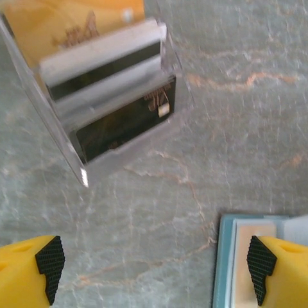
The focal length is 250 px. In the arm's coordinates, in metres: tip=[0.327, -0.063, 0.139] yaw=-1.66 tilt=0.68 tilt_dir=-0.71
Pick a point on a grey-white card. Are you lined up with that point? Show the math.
Grey-white card: pixel (100, 61)
Where the gripper would land if lowered straight down: (91, 209)
Gap right in the picture: about -0.006 m, ignoring height (the point only appears right of the landing spot because of the viewpoint)
Gap up in the picture: about 0.100 m
Picture right, in the arm's axes = (cos(yaw), sin(yaw)) = (cos(-1.66), sin(-1.66)) = (-0.089, -0.996)
Picture up, in the arm's axes = (-sin(yaw), cos(yaw)) = (0.996, -0.089)
Move = gap right * picture right + gap up * picture up = -0.006 * (-0.089, -0.996) + 0.100 * (0.996, -0.089) = (0.100, -0.003) m
Goal = tip + move = (0.327, -0.063) + (0.100, -0.003) = (0.427, -0.066) m
Length of the move = sqrt(0.100^2 + (-0.003)^2) = 0.100 m
Lined up (within 0.02 m)? 0.100 >= 0.02, so no
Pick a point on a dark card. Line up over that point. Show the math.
Dark card: pixel (120, 124)
Where the gripper would land if lowered straight down: (91, 209)
Gap right in the picture: about 0.012 m
Gap up in the picture: about 0.063 m
Picture right, in the arm's axes = (cos(yaw), sin(yaw)) = (cos(-1.66), sin(-1.66)) = (-0.089, -0.996)
Picture up, in the arm's axes = (-sin(yaw), cos(yaw)) = (0.996, -0.089)
Move = gap right * picture right + gap up * picture up = 0.012 * (-0.089, -0.996) + 0.063 * (0.996, -0.089) = (0.062, -0.018) m
Goal = tip + move = (0.327, -0.063) + (0.062, -0.018) = (0.389, -0.081) m
Length of the move = sqrt(0.062^2 + (-0.018)^2) = 0.065 m
Lined up before the move (within 0.02 m)? 0.065 >= 0.02, so no
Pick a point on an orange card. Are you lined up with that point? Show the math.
Orange card: pixel (65, 22)
Where the gripper would land if lowered straight down: (91, 209)
Gap right in the picture: about -0.028 m
Gap up in the picture: about 0.122 m
Picture right, in the arm's axes = (cos(yaw), sin(yaw)) = (cos(-1.66), sin(-1.66)) = (-0.089, -0.996)
Picture up, in the arm's axes = (-sin(yaw), cos(yaw)) = (0.996, -0.089)
Move = gap right * picture right + gap up * picture up = -0.028 * (-0.089, -0.996) + 0.122 * (0.996, -0.089) = (0.124, 0.017) m
Goal = tip + move = (0.327, -0.063) + (0.124, 0.017) = (0.451, -0.046) m
Length of the move = sqrt(0.124^2 + 0.017^2) = 0.125 m
Lined up (within 0.02 m)? 0.125 >= 0.02, so no
